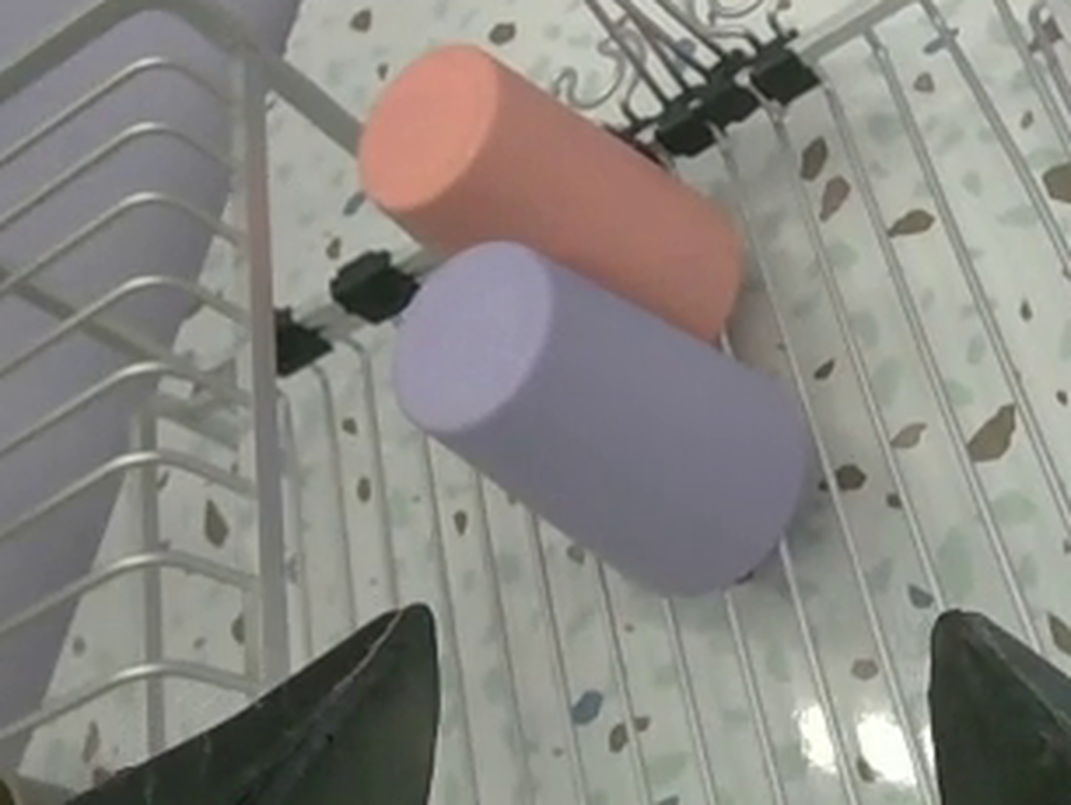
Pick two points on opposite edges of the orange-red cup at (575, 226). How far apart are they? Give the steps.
Real size ≈ 14.5 cm
Edge pixels: (379, 98), (725, 324)
Size in the image = √((725 - 379)² + (324 - 98)²) = 413 px
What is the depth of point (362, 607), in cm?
62.1
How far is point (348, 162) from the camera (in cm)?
74.1
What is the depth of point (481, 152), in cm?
42.3
